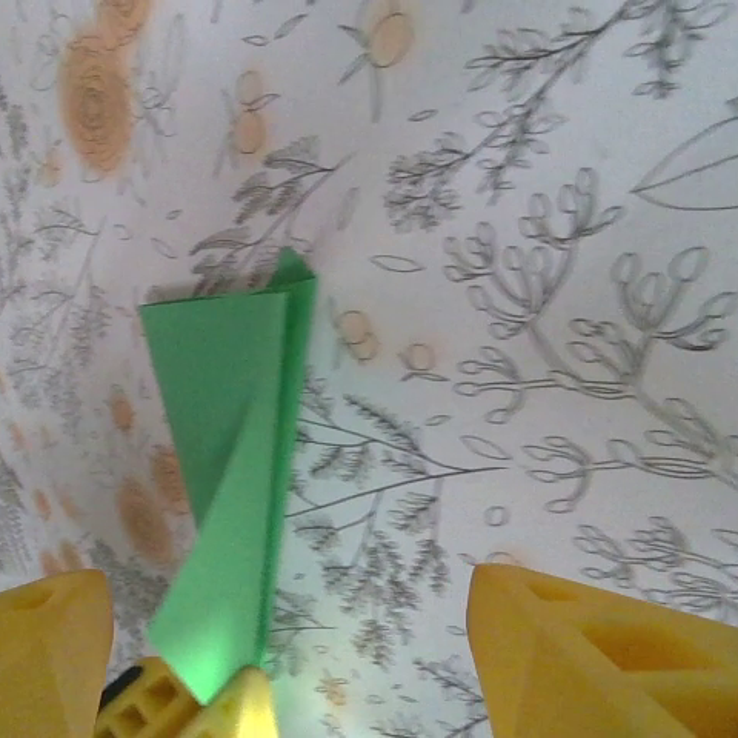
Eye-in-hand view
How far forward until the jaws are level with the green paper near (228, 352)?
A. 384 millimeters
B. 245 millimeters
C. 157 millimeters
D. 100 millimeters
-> D
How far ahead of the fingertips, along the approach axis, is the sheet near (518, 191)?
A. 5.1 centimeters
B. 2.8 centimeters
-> A
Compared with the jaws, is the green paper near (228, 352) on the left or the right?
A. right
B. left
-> B
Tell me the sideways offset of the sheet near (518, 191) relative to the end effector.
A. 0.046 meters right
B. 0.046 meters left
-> A
